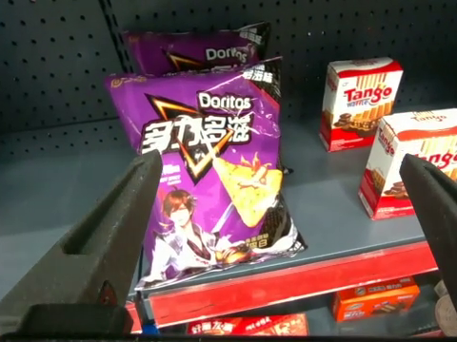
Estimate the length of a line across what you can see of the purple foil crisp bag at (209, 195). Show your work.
True size: about 21.8 cm
Edges: (193, 72), (219, 268)
Size in pixels = sqrt((219 - 193)^2 + (268 - 72)^2) = 198 px
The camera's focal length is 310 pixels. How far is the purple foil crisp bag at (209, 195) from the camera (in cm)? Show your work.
Distance = focal length * true size / size in pixels = 310 * 21.8 / 198 = 34.1 cm
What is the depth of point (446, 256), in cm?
9.6
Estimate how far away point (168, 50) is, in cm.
40.9
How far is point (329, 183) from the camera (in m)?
0.473
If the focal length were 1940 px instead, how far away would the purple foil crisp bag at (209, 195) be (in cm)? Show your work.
Distance = focal length * true size / size in pixels = 1940 * 21.8 / 198 = 213.6 cm
